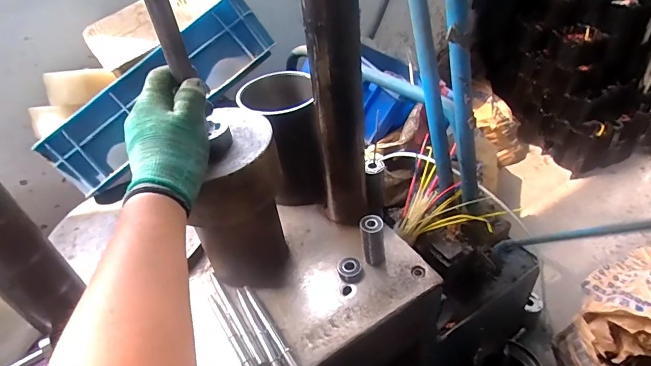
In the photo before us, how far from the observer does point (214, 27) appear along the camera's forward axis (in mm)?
688

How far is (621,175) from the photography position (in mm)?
1280

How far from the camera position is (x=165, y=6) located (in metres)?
0.364

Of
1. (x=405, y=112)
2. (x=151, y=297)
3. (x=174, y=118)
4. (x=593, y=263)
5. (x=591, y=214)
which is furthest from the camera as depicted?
(x=591, y=214)

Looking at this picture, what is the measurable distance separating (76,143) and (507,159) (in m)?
1.244

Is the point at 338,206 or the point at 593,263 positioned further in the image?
the point at 593,263

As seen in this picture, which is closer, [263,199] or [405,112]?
[263,199]

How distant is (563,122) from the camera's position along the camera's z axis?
126.8cm

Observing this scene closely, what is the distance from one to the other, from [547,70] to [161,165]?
128.9cm

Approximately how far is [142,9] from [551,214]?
1183 mm

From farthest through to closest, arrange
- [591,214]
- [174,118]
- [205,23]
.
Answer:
[591,214] → [205,23] → [174,118]

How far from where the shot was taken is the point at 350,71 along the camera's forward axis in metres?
0.479

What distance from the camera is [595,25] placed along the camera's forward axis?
1.210m

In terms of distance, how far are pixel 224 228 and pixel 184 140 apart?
0.143m

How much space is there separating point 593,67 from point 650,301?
750 millimetres

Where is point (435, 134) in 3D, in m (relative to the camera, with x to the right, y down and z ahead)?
(0.181, -0.079, 0.653)

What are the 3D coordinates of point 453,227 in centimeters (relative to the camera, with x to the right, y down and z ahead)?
(22.7, 7.9, 70.7)

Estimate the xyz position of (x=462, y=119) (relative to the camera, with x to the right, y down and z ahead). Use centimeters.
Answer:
(19.8, -9.2, 57.4)

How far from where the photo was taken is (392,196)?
0.818 m

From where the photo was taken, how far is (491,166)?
1144mm

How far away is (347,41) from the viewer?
1.470 feet

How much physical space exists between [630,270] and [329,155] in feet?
2.400

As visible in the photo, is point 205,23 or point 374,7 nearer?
point 205,23
